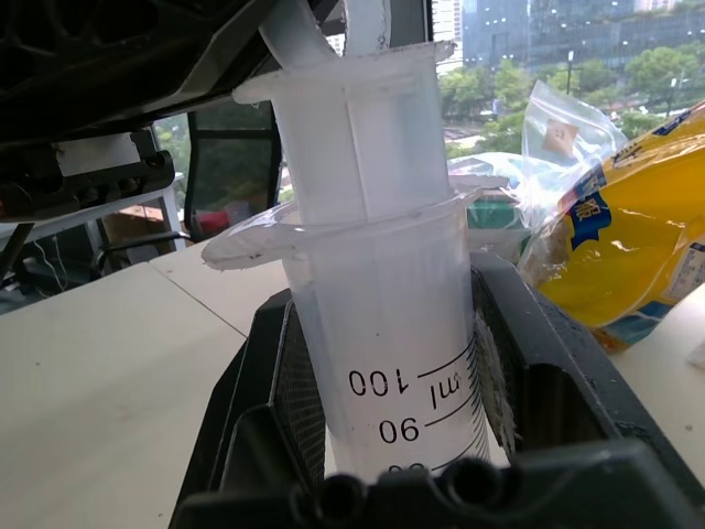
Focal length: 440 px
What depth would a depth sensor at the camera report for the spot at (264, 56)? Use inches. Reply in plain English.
Looks like 2.7 inches.
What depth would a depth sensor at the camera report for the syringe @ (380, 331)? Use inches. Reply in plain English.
Looks like 2.9 inches.
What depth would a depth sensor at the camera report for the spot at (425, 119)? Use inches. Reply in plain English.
Looks like 2.7 inches.
